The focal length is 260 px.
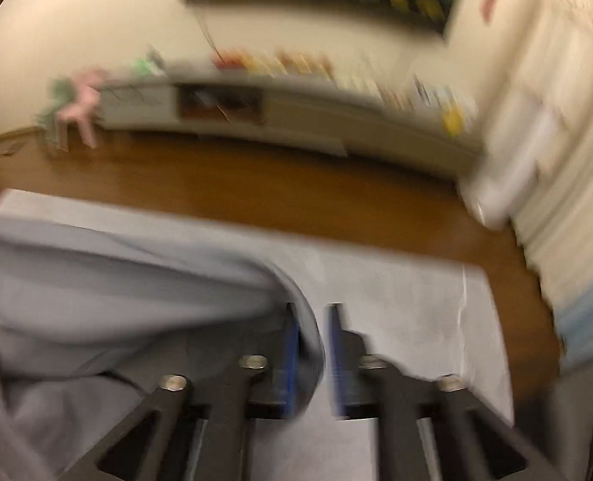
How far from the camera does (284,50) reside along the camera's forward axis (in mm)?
1171

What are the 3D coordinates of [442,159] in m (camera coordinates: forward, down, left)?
(1.144, -0.413, -0.734)

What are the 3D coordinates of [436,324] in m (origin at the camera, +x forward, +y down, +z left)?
(0.328, 0.122, -0.199)

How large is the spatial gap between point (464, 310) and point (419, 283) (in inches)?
3.61

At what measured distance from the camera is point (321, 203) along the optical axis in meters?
1.16

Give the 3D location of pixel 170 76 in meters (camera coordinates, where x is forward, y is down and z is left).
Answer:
(1.084, -0.863, 0.676)

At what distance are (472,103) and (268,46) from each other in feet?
3.96

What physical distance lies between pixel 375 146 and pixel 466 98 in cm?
70.5

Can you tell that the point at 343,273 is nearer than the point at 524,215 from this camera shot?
Yes

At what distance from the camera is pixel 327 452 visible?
21.3cm

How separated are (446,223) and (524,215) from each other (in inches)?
24.46

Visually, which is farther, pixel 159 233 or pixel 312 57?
pixel 312 57

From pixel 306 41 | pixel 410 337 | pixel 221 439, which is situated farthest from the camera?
pixel 306 41

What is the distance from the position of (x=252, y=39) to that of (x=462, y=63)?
1185 millimetres

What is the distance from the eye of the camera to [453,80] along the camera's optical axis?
43.77 inches

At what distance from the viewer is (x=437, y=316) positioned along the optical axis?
0.34m

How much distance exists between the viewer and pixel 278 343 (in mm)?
95

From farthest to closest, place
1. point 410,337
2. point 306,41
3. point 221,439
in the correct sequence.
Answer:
point 306,41 → point 410,337 → point 221,439

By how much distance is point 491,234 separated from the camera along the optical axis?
1.16 meters

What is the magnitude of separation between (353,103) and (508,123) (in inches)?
33.66

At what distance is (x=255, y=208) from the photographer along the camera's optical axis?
43.86 inches

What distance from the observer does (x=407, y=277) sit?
1.243ft
